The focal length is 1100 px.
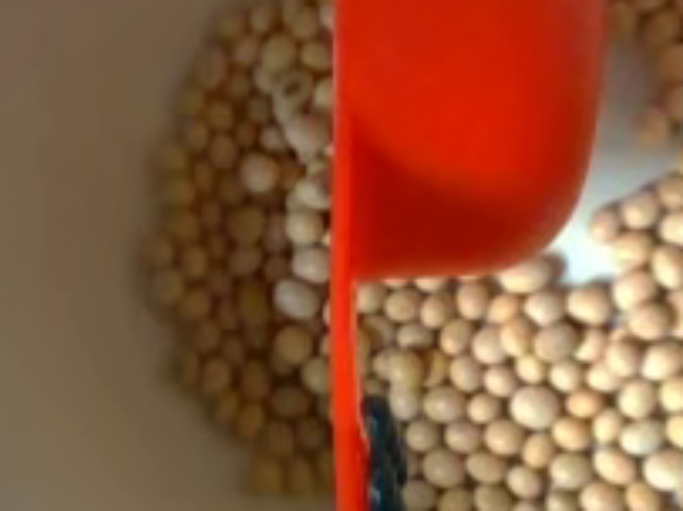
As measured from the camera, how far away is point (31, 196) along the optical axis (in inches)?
6.89

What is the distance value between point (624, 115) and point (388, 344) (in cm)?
5.6

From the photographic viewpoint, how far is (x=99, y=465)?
0.169 m

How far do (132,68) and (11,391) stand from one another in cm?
6.0

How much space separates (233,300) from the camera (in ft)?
0.657

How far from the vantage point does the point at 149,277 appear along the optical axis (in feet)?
0.652

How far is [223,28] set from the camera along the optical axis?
7.85 inches

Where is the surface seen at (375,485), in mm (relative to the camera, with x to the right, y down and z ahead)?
(3, 20, 94)

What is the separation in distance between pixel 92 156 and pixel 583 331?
0.088 metres

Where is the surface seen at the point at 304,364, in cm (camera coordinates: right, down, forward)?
(-0.7, 1.9, 19.4)

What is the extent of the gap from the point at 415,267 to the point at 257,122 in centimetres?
8.7

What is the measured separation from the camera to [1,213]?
170mm

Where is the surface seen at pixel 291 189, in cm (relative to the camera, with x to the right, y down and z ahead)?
(-0.9, -1.2, 19.9)

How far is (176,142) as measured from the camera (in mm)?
202

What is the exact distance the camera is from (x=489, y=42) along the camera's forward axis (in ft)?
0.374

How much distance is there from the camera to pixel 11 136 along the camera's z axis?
0.172 m

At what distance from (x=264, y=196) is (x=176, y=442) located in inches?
1.84
